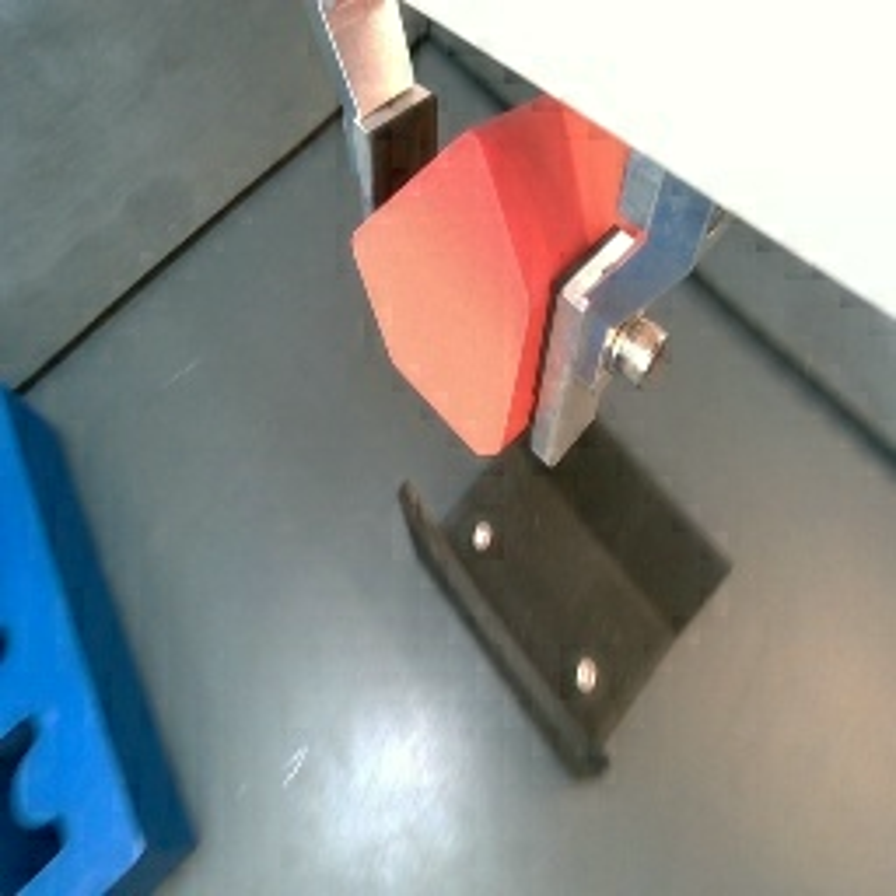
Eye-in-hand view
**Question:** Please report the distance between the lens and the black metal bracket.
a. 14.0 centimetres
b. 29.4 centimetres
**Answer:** b

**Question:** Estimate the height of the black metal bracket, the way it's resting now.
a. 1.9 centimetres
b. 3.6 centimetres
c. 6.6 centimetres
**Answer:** c

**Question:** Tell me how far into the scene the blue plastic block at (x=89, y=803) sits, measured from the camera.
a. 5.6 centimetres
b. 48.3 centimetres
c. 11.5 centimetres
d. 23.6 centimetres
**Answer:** d

